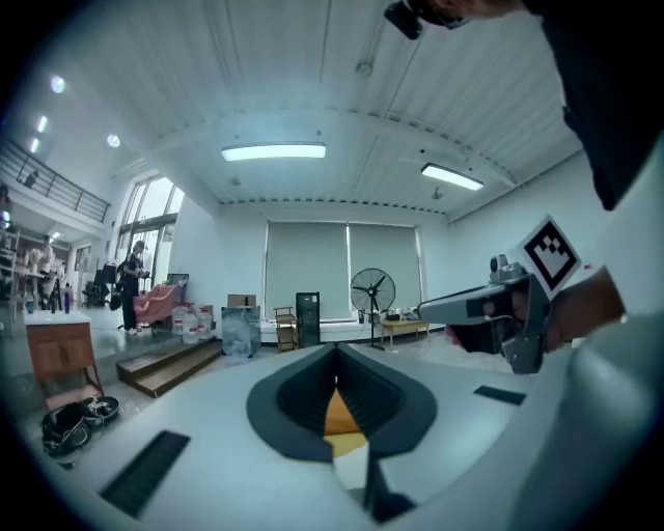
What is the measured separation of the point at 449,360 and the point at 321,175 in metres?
3.509

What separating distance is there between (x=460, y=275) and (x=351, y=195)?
336.7cm

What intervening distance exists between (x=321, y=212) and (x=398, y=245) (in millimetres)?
1981

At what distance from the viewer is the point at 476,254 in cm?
292.8

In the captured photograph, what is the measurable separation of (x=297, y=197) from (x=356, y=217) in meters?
1.356

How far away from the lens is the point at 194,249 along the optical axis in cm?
280.6

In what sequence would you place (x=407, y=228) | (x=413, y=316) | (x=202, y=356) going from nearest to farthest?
(x=202, y=356) < (x=413, y=316) < (x=407, y=228)

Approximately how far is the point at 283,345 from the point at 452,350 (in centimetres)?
291.6

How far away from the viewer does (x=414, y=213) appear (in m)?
3.496

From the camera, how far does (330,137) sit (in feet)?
5.334

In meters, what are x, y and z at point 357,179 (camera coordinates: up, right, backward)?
(1.529, 0.422, -2.503)

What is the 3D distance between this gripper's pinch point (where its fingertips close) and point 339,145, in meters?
2.356

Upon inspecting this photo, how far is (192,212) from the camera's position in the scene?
9.557ft

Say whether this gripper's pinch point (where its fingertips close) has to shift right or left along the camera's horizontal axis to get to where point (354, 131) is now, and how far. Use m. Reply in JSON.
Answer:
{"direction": "right", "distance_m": 0.246}

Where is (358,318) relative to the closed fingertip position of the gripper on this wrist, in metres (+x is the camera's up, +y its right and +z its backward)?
(-1.008, 0.511, -2.995)

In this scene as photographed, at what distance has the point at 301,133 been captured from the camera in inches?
60.66

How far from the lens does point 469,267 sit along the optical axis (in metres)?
3.127

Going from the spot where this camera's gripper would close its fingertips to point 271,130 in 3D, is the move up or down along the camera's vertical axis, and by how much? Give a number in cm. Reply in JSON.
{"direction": "up", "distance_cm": 169.9}

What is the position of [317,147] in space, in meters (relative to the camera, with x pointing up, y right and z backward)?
(1.291, -0.163, -1.441)

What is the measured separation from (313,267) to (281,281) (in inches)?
28.94

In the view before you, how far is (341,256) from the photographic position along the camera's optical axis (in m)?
3.371

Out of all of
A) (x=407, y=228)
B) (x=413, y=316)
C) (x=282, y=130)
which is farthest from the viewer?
(x=407, y=228)

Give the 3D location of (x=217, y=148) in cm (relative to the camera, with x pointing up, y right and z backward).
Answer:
(162.9, -158.5, -154.2)

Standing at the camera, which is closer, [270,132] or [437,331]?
[270,132]

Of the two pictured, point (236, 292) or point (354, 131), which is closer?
point (354, 131)

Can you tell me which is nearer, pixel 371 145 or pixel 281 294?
pixel 371 145

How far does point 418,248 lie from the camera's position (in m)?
3.582
